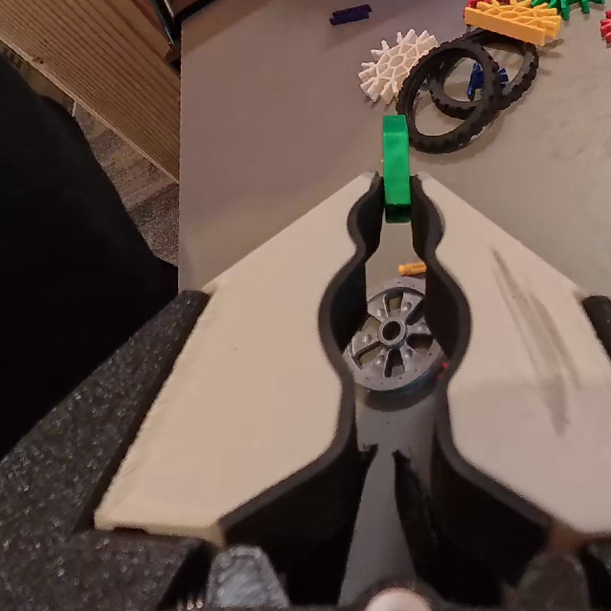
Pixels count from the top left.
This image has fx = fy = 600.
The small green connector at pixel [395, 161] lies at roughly 0.136 m from the camera.
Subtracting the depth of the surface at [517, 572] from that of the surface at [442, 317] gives 0.033 m.
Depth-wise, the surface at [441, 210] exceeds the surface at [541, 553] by 0.048 m.
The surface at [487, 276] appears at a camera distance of 0.096 m.
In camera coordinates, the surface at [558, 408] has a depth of 0.074 m.
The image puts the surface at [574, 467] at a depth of 0.068 m.
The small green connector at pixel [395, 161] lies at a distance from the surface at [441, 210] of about 0.028 m.
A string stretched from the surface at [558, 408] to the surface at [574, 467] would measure 0.009 m.
